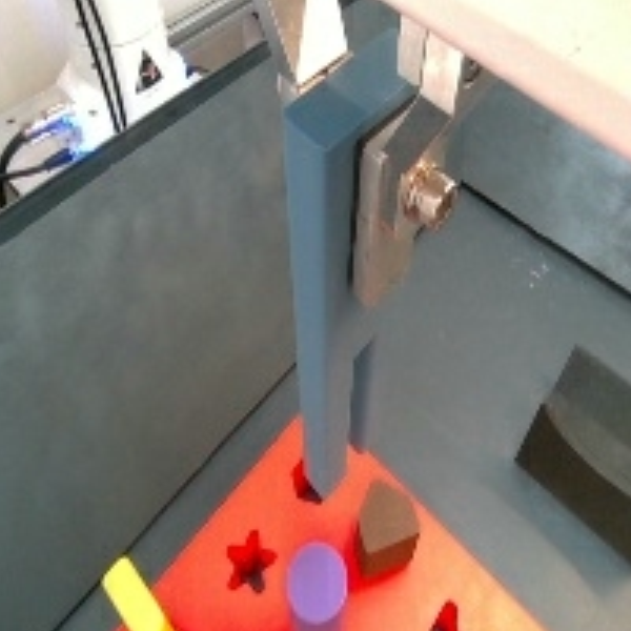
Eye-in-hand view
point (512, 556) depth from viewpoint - 412 mm
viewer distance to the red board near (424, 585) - 353 mm
